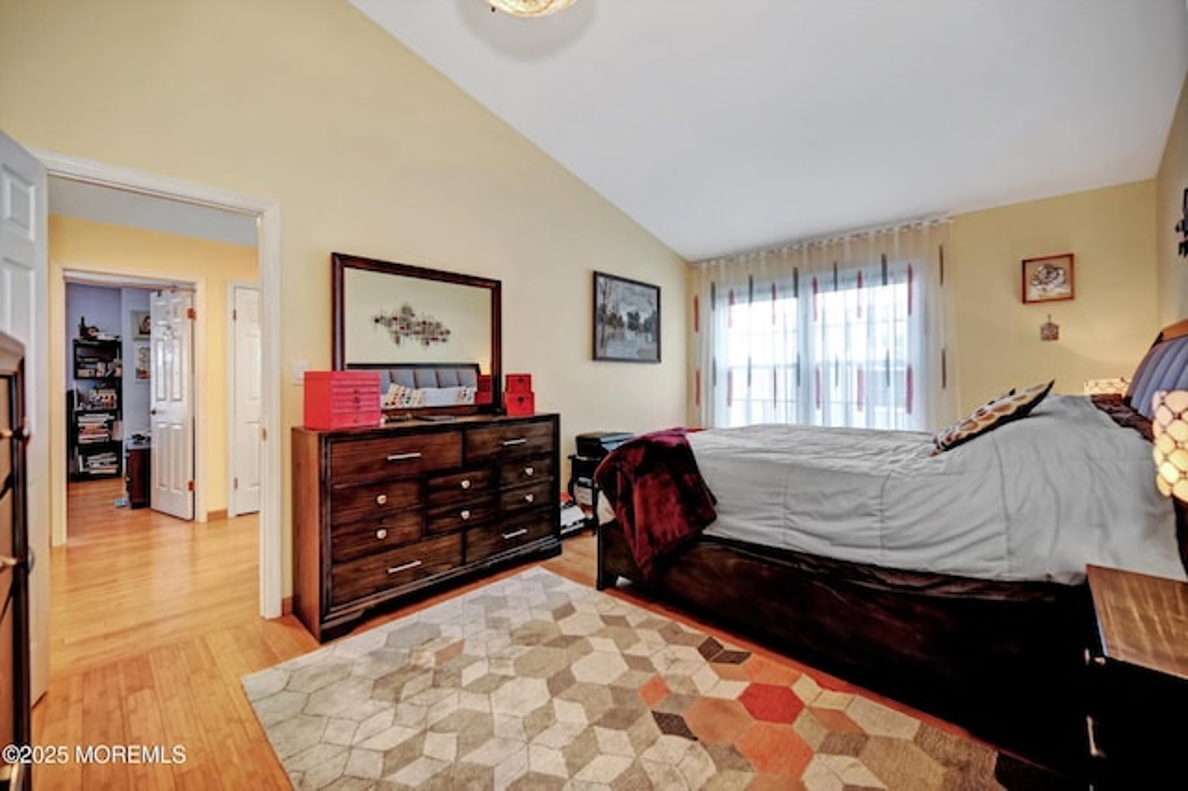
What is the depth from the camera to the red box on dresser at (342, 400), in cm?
245.1
